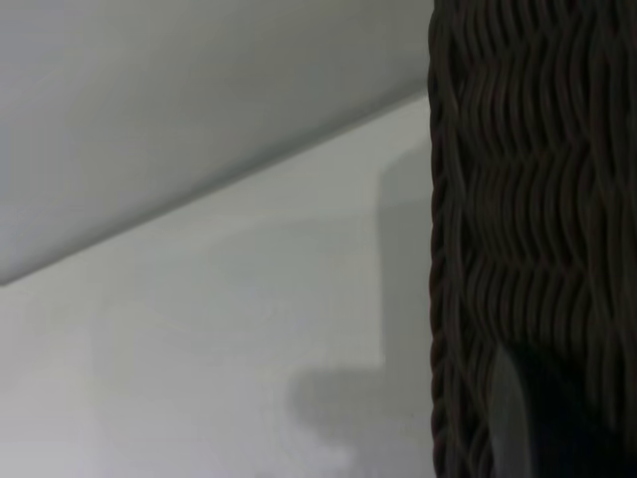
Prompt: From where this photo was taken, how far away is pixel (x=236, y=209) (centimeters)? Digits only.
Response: 36.0

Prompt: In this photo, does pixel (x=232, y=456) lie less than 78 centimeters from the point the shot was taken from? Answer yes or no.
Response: yes

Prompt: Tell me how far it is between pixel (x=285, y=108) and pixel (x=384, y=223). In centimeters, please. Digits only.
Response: 8.5

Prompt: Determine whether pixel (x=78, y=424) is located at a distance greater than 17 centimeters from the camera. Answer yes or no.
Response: yes

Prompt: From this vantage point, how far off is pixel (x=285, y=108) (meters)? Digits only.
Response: 0.340

